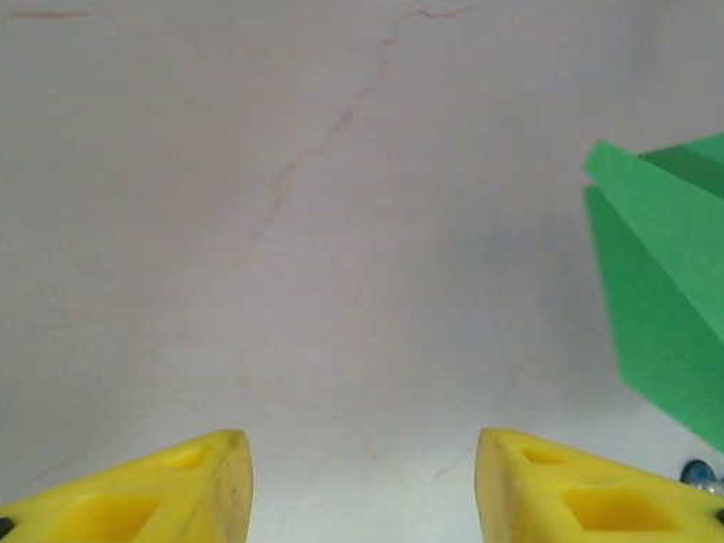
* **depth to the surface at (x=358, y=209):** 27.2 cm
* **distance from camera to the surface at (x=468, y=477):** 28.2 cm
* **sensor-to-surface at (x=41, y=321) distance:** 19.1 cm
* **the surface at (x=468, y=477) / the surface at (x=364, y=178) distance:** 15.8 cm
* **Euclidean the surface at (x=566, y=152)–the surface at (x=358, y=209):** 18.2 cm
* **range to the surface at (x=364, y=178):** 27.7 cm
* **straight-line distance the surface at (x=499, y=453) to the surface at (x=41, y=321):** 17.1 cm
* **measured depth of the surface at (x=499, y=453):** 8.0 cm
